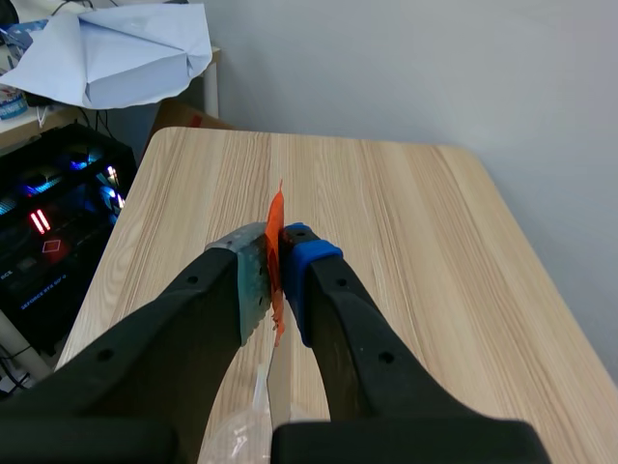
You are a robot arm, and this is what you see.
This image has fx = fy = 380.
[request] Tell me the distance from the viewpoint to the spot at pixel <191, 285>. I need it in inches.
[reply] 3.4
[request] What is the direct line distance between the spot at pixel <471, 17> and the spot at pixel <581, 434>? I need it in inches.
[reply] 23.4
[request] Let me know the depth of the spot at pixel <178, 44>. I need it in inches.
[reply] 29.4
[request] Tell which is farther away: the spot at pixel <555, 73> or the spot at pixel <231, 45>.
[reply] spot at pixel <231, 45>
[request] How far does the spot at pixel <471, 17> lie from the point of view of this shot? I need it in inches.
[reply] 23.8
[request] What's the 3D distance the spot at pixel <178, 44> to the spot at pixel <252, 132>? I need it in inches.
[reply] 10.1
